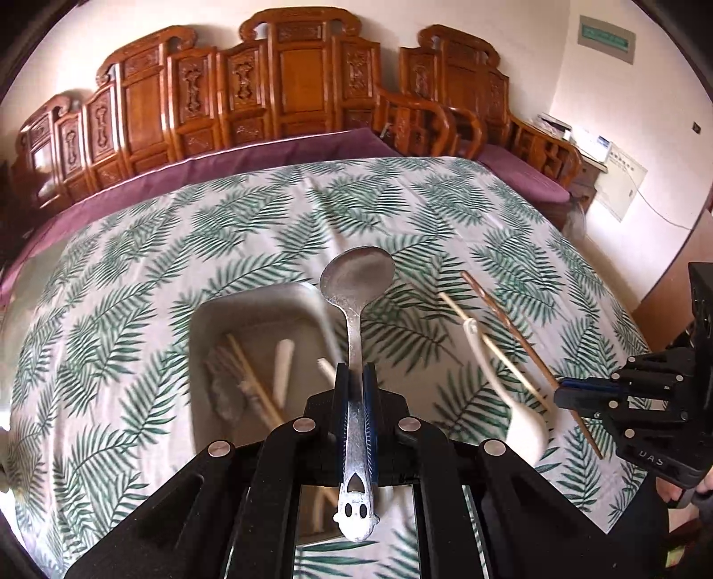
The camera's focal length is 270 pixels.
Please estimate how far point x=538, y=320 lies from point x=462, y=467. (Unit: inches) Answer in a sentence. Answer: A straight line from point x=538, y=320 to point x=462, y=467 would be 13 in long.
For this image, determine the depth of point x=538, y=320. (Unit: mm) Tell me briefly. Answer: Point x=538, y=320 has a depth from the camera of 310 mm.
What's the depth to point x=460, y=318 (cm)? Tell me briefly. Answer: Point x=460, y=318 has a depth from the camera of 30 cm.
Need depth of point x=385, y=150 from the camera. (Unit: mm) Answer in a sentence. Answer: In this image, the depth of point x=385, y=150 is roughly 911 mm.
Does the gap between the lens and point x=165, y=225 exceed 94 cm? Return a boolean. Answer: False
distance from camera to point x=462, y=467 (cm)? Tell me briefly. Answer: Measured from the camera, point x=462, y=467 is 7 cm away.
